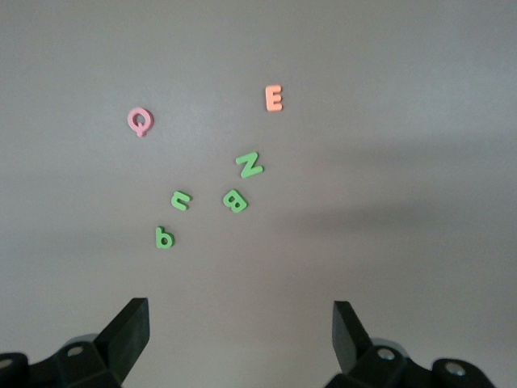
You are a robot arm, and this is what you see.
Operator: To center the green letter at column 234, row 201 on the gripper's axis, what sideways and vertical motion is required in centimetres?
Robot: left 2.8 cm, up 3.1 cm
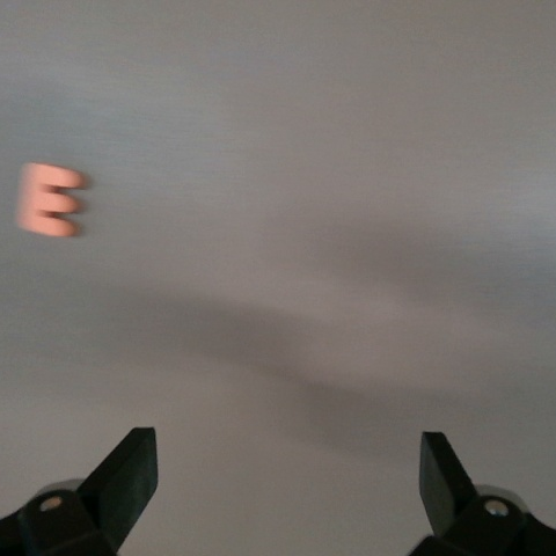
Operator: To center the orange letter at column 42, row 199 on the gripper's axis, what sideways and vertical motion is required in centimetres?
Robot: left 11.9 cm, up 9.7 cm
